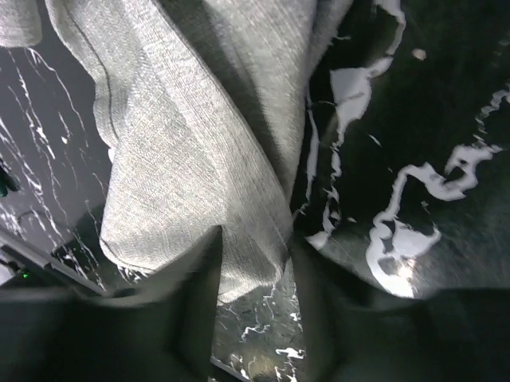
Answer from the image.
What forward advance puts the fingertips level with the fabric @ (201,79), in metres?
About 0.024 m.
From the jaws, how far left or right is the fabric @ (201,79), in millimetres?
Left by 19 mm.
